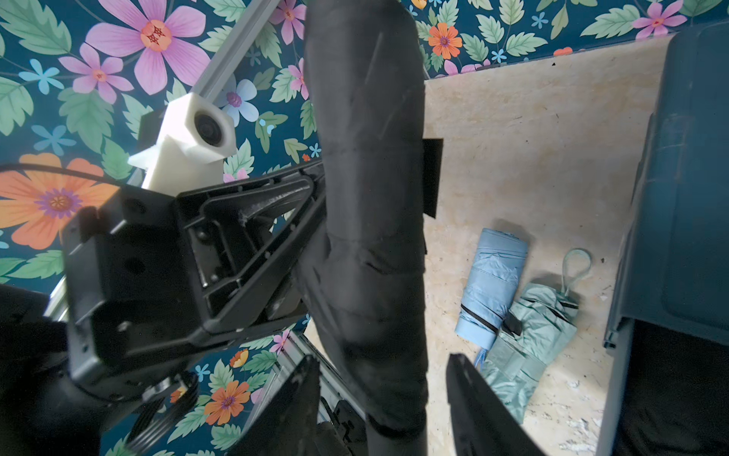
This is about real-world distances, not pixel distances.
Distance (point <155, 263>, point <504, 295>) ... 37.7 cm
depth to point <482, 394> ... 6.8 cm
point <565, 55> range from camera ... 50.2 cm
